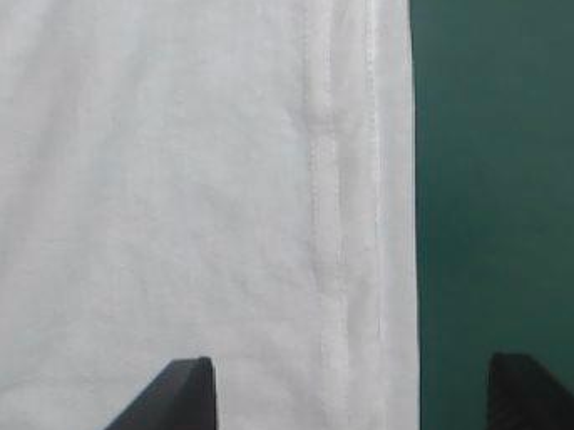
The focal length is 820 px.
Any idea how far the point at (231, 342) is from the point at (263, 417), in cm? 2.6 cm
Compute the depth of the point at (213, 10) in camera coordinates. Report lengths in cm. 24.5 cm
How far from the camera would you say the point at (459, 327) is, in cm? 25.2 cm
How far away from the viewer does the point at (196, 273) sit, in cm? 25.2 cm
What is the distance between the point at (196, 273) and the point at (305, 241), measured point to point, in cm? 3.4 cm
